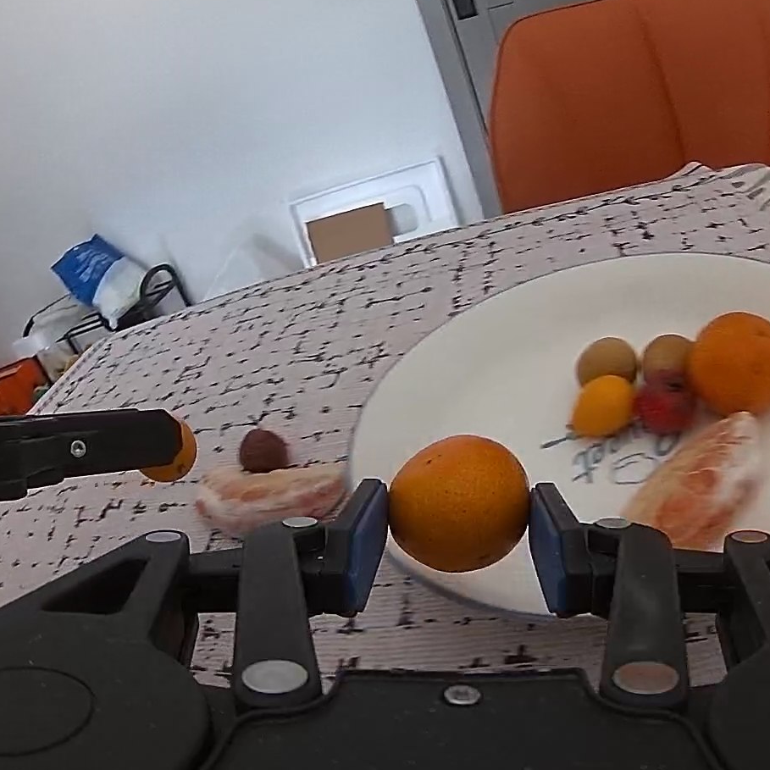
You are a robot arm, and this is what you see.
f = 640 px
Which is the closer of the two, the white plate @ (497, 370) or the smaller orange fruit @ (606, 405)? Answer: the smaller orange fruit
Say the depth of the peeled pomelo segment @ (700, 489). (Unit: inches) Answer: 7.4 inches
How wide do my fingers need to spread to hold the smaller orange fruit @ (606, 405) in inches? Answer: 0.9 inches
